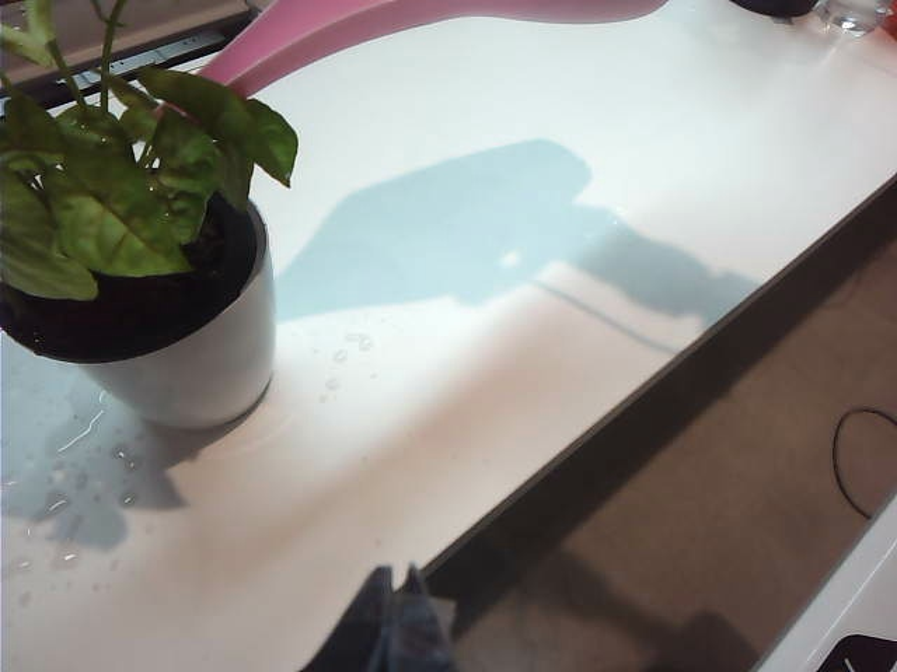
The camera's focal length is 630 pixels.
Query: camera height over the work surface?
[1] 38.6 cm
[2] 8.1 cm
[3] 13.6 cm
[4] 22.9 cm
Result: 1
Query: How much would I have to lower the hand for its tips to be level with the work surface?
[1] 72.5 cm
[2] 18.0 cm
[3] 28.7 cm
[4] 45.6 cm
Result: 3
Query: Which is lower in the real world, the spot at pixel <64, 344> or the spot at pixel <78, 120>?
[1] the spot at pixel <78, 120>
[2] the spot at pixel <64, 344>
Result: 2
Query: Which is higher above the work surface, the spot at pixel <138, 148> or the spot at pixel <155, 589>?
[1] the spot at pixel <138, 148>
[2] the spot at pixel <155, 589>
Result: 1
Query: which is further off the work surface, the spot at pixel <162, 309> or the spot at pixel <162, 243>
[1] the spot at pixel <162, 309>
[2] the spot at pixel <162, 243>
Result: 2
